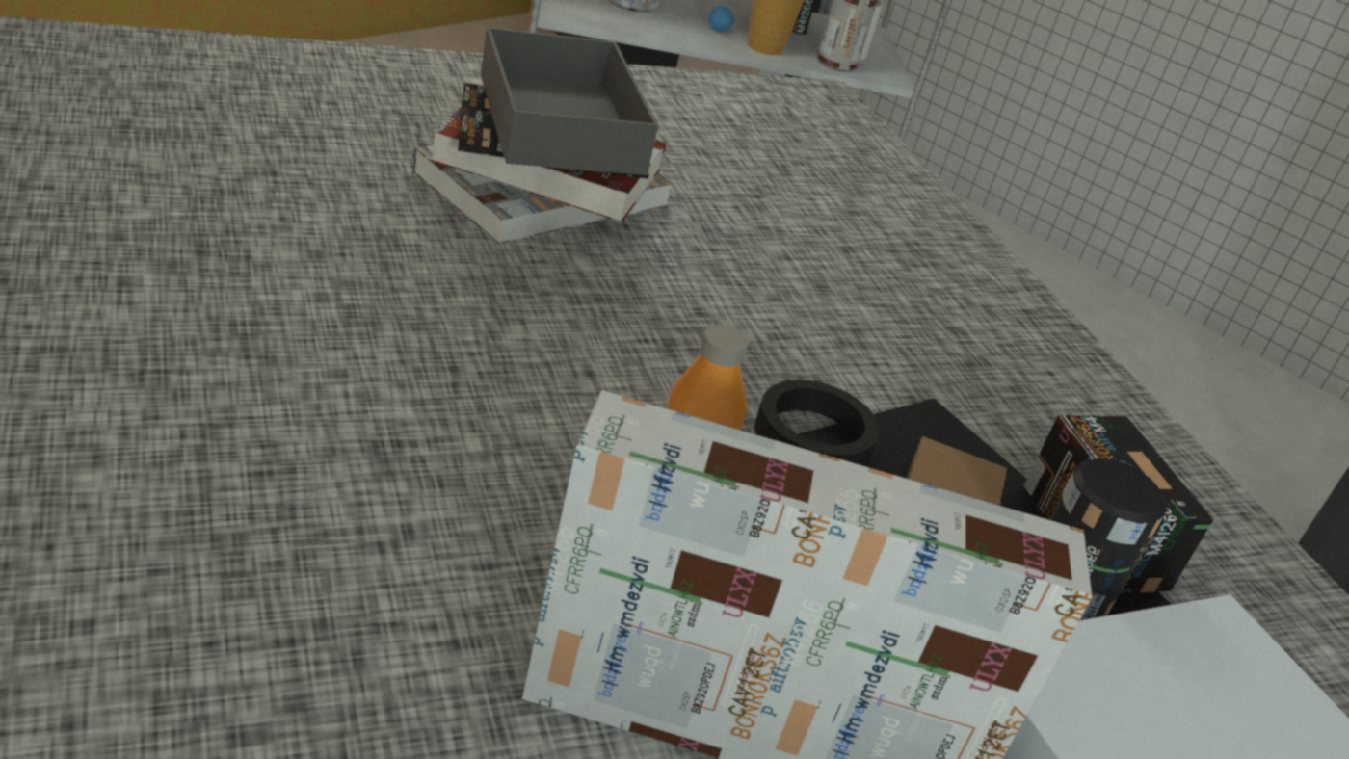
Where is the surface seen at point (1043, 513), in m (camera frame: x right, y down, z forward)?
(0.302, 0.110, 1.041)

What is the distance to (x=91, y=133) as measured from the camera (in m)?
1.219

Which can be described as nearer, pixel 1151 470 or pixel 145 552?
pixel 145 552

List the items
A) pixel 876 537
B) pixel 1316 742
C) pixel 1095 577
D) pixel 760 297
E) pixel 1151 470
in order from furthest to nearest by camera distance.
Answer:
pixel 760 297 > pixel 1151 470 > pixel 1095 577 > pixel 1316 742 > pixel 876 537

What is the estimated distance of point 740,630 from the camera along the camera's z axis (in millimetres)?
708

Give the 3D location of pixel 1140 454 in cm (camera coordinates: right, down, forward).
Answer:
(36.7, 5.9, 100.2)

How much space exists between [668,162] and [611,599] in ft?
2.678

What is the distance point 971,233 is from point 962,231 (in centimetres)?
1.2

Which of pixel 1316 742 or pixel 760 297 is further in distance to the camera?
pixel 760 297

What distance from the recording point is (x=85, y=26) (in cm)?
140.7

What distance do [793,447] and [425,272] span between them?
547 mm

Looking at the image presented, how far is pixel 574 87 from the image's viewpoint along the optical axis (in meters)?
1.359

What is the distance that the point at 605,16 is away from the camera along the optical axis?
1970 mm

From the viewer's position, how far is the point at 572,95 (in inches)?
52.71

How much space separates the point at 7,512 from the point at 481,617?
0.308 metres

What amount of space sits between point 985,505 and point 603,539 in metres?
0.209

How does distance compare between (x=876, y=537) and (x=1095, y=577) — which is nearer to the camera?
(x=876, y=537)

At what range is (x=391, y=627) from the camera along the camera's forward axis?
79.8cm

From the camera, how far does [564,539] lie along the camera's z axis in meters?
0.697

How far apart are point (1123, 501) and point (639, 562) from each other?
36.5 centimetres

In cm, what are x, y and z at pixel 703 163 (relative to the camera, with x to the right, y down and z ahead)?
(3.4, -24.8, 145.9)

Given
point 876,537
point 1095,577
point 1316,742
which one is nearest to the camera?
point 876,537

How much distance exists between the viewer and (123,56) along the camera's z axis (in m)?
1.368
